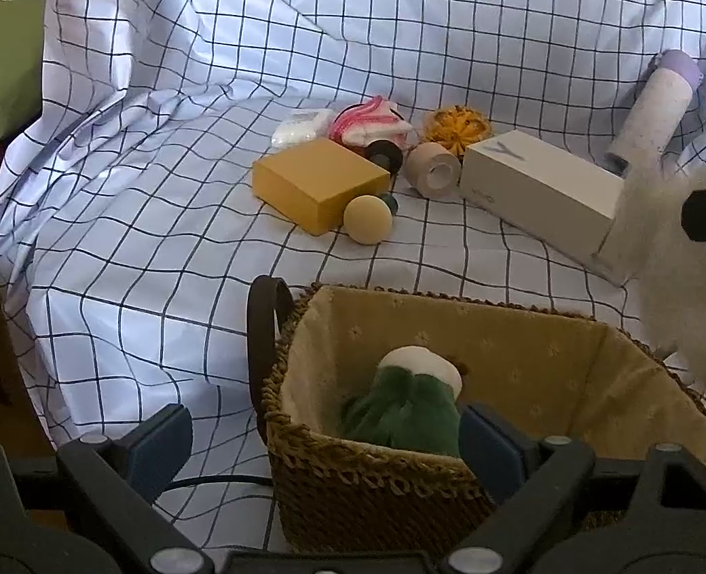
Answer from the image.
Looking at this photo, is the surface at (564, 314) or the surface at (523, 447) farther from where the picture was taken? Tell me briefly.
=> the surface at (564, 314)
does the surface at (352, 341) exceed 700 millimetres in distance from the camera
(Y/N)
=> N
Looking from the camera, how much further away is the surface at (9, 327) than the surface at (348, 390)? Tell me briefly.
=> Around 66 millimetres deeper.
Find the real distance, not the image one, between the surface at (352, 341) and the surface at (523, 447). Answer in a sentence.
=> They're about 234 millimetres apart.
Identify the one closer to the camera: the surface at (224, 463) or the surface at (491, 105). Tell me briefly.
=> Closer: the surface at (224, 463)
Estimate the true distance between the surface at (224, 463) and the surface at (564, 314). Tell me briefly.
=> 255 millimetres
